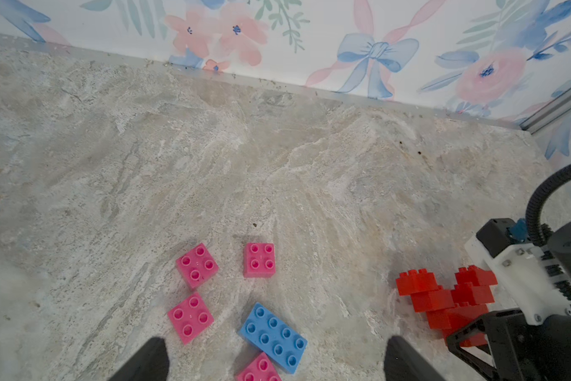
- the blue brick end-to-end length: 63 millimeters
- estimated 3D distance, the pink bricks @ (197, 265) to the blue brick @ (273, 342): 102 millimeters
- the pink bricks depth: 285 millimeters
